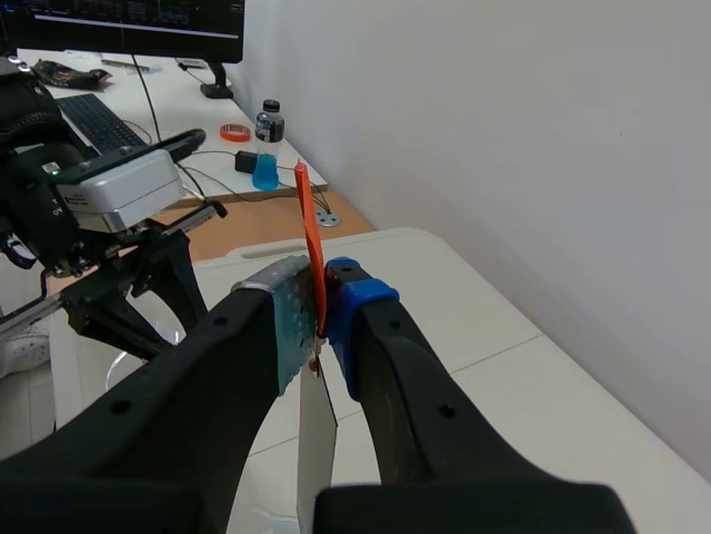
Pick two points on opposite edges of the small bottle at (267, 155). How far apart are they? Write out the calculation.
True span ≈ 22.5 cm
Opposite edges: (265, 189), (271, 100)
Apparent span = √((271 − 265)² + (189 − 100)²) = 89 px
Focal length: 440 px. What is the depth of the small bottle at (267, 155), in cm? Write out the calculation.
Depth = focal length × true span ÷ apparent span = 440 × 22.5 ÷ 89 = 111.2 cm
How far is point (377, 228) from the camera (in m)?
1.08
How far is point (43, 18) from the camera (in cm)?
109.5
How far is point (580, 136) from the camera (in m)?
0.62
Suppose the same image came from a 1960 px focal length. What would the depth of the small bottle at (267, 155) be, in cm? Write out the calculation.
Depth = focal length × true span ÷ apparent span = 1960 × 22.5 ÷ 89 = 495.5 cm
